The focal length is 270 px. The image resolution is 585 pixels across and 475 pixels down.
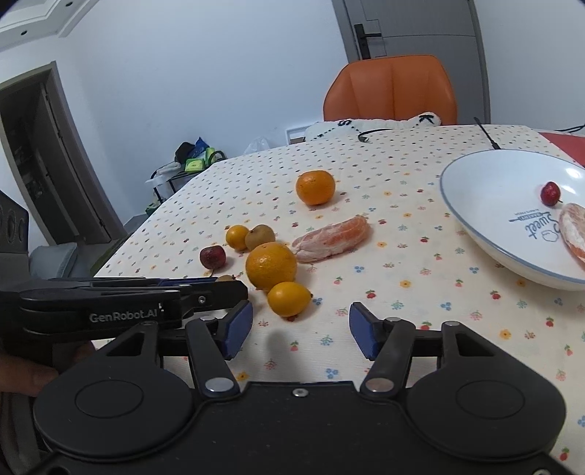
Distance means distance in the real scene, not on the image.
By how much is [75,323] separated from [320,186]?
0.818 feet

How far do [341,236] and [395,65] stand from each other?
86.7 cm

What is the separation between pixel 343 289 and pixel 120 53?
250.6cm

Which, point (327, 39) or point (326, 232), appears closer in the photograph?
point (326, 232)

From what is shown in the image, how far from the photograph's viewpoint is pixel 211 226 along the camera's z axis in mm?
333

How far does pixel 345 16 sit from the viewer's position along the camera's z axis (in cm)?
118.3

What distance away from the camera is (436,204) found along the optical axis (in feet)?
0.82

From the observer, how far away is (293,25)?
4.193ft

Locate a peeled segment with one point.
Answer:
(574, 234)

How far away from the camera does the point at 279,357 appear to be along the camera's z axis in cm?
15.8

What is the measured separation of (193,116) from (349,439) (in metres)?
2.12

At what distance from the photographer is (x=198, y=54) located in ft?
4.78

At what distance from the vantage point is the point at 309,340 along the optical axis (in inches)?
6.47

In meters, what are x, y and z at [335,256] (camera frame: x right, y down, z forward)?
(0.028, 0.013, 0.225)

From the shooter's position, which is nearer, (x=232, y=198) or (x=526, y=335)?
(x=526, y=335)

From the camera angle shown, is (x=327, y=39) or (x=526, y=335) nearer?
(x=526, y=335)

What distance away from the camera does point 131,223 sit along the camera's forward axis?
249.3 cm

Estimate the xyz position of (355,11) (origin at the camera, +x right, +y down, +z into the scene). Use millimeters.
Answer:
(322, -1346, 1147)
